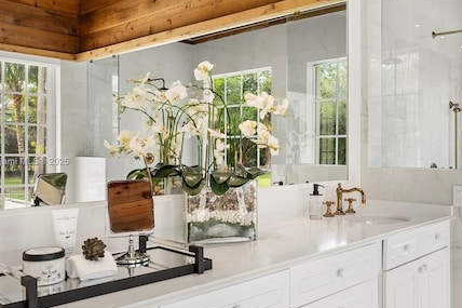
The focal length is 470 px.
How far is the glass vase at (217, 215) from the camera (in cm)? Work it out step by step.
Opposite edges: (185, 213), (257, 213)
Physical size ~ 28.2 cm
Size in the image = 257 - 185 = 72 px
Distance = focal length * physical size / size in the image = 470 * 28.2 / 72 = 184.1 cm
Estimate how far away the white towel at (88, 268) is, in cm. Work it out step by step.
Opposite edges: (66, 269), (116, 264)
Physical size ~ 13.5 cm
Size in the image = sqrt((116 - 66)**2 + (269 - 264)**2) = 50 px
Distance = focal length * physical size / size in the image = 470 * 13.5 / 50 = 126.9 cm
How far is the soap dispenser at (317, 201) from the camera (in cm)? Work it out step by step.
Opposite edges: (316, 183), (315, 219)
Physical size ~ 19.7 cm
Size in the image = sqrt((316 - 315)**2 + (219 - 183)**2) = 36 px
Distance = focal length * physical size / size in the image = 470 * 19.7 / 36 = 257.2 cm
